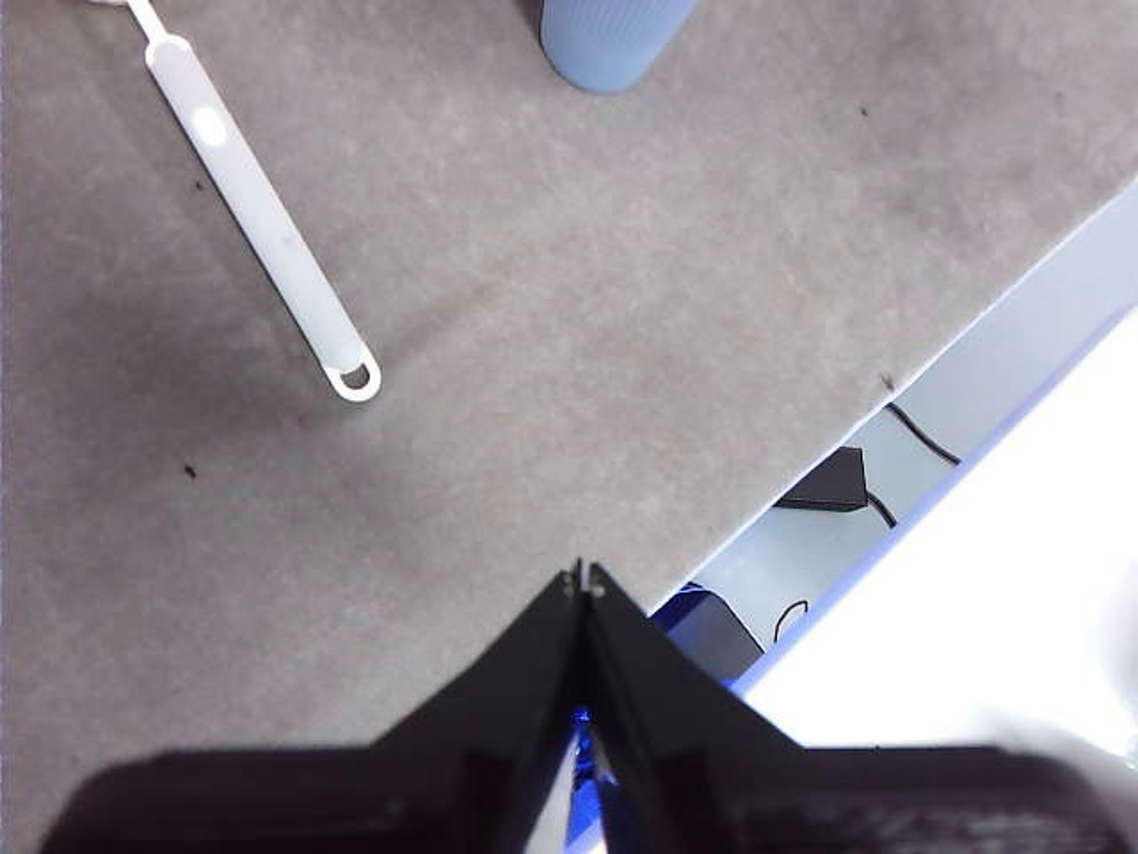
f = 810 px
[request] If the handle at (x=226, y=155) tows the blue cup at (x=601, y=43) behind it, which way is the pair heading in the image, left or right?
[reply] left
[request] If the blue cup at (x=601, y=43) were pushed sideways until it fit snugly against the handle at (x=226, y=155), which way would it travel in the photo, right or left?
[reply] left
